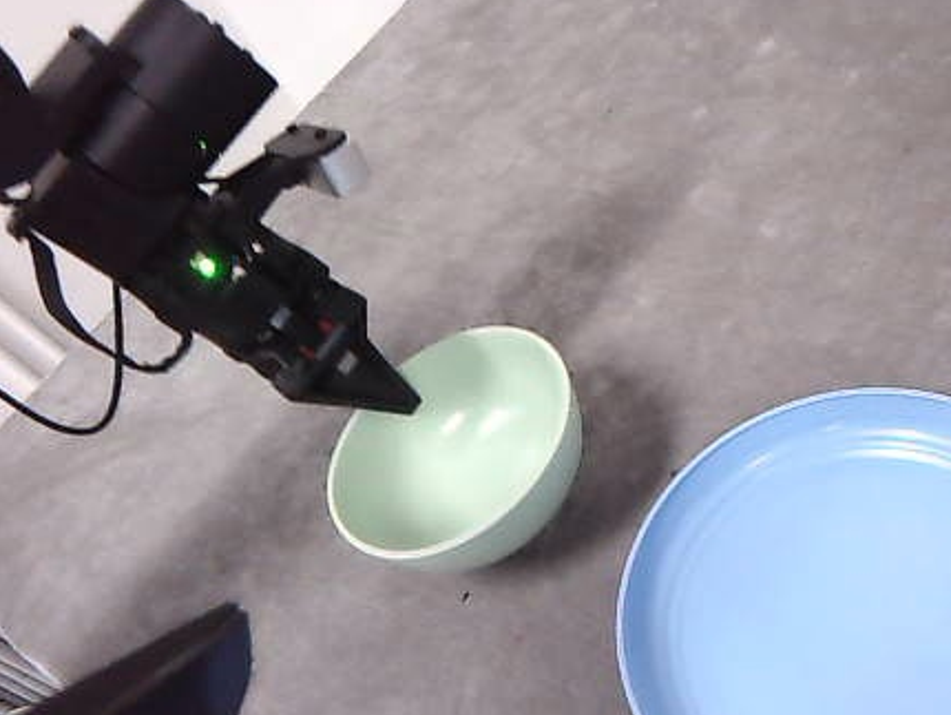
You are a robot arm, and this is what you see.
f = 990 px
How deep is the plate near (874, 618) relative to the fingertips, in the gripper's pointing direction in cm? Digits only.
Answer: 24.3
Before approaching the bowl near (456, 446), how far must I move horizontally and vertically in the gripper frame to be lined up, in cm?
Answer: 8.5 to the left / 14.8 down
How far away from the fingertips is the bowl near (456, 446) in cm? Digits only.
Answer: 42.0
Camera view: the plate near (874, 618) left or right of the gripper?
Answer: right
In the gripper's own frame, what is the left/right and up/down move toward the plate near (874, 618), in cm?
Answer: 10.6 to the right / 16.2 down
